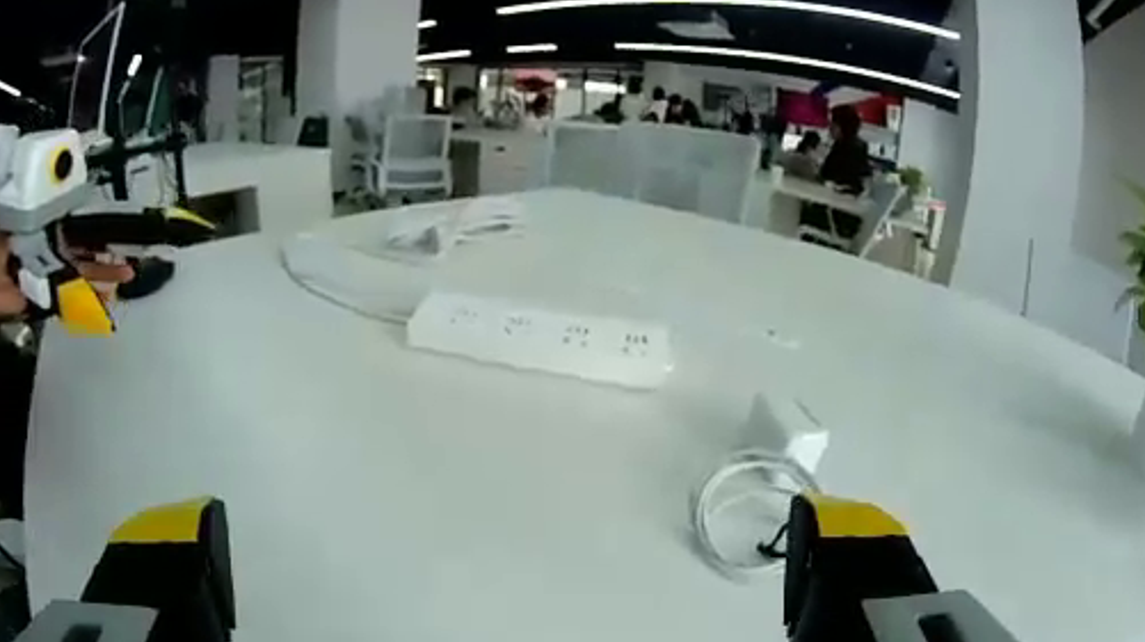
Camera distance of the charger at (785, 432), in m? Maybe 0.235 m.
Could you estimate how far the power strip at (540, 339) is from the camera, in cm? 35.1 cm or so.
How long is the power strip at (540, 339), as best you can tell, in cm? Looks like 20.5 cm.
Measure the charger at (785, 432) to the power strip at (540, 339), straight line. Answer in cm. 18.3 cm or so.
